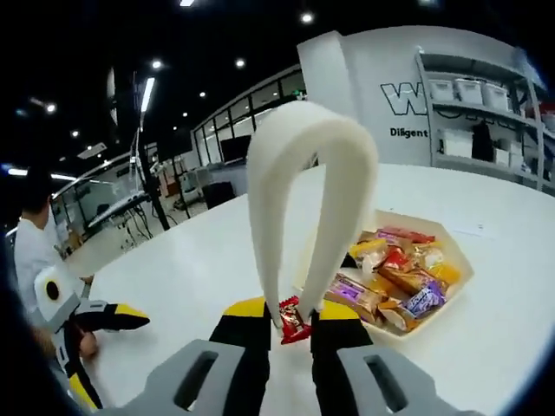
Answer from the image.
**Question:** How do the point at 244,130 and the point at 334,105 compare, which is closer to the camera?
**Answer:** point at 334,105

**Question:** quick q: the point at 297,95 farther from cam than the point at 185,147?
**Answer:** yes

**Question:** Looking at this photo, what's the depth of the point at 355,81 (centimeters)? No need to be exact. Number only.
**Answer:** 184

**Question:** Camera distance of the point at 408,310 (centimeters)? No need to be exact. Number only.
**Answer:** 12

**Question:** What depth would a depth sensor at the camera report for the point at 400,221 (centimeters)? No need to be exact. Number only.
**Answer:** 24

